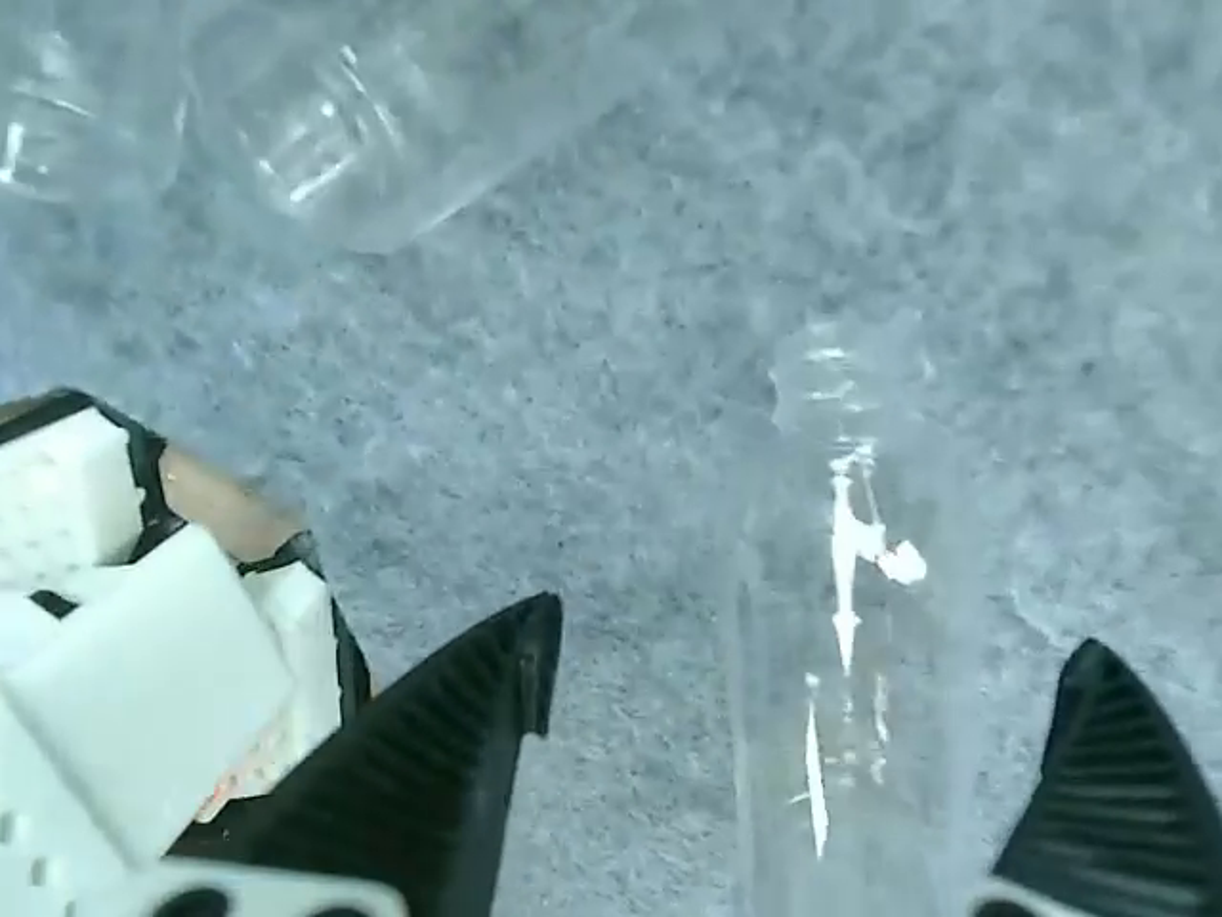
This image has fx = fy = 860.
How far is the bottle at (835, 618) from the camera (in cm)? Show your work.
Actual span ≈ 4.6 cm
Edge pixels: (728, 618), (972, 618)
Apparent span = 972 - 728 = 244 px
Depth = focal length · actual span / apparent span = 860 · 4.6 / 244 = 16.2 cm
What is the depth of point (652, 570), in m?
0.173
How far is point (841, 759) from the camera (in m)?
0.183
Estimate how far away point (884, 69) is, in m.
0.124
